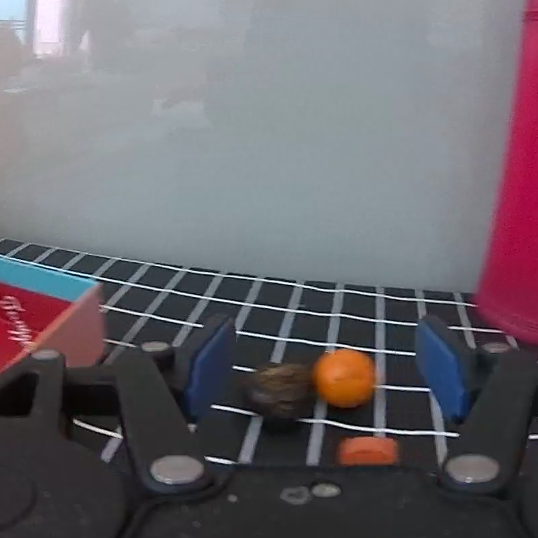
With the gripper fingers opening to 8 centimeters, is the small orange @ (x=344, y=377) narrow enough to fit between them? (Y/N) Y
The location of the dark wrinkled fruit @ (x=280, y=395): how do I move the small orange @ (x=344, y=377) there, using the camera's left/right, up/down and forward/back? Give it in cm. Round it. 4 centimeters left / 1 centimeter down / 1 centimeter back
